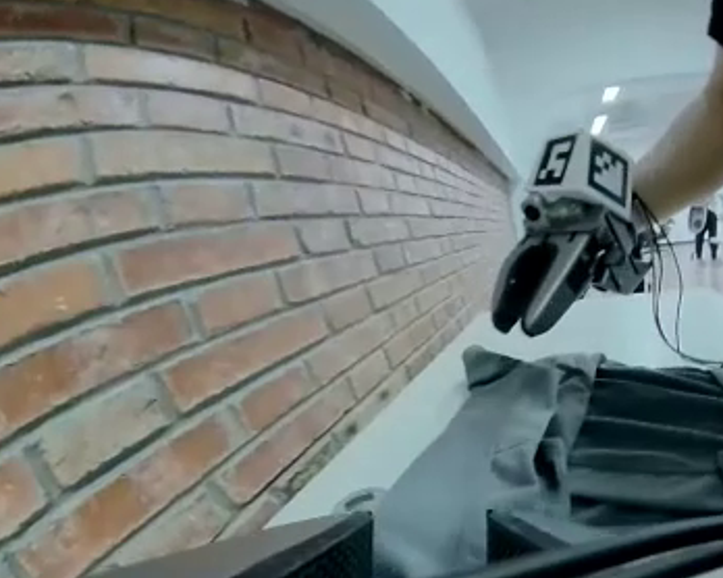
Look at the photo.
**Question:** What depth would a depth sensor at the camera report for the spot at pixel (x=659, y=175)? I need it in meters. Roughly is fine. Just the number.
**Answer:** 0.23

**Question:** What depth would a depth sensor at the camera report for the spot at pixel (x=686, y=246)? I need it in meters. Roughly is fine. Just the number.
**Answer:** 2.98

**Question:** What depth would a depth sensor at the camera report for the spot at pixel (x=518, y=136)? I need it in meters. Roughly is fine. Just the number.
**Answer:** 2.52

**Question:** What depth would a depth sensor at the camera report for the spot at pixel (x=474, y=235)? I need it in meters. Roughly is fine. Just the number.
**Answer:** 1.27

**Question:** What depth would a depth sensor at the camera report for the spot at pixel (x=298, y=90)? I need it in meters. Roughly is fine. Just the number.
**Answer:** 0.52

